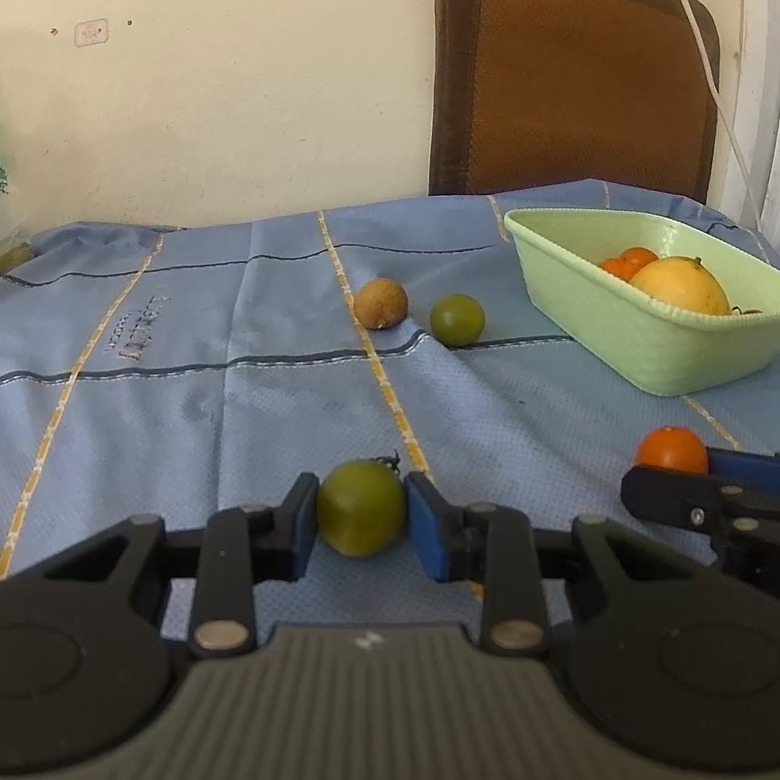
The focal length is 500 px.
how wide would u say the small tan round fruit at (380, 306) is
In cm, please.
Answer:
2.9 centimetres
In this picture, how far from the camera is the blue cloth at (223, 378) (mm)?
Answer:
230 millimetres
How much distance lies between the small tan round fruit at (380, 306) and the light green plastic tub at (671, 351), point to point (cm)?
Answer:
14.8 centimetres
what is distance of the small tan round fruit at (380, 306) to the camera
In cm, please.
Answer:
26.1 centimetres
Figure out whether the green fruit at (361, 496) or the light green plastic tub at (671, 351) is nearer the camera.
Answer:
The green fruit
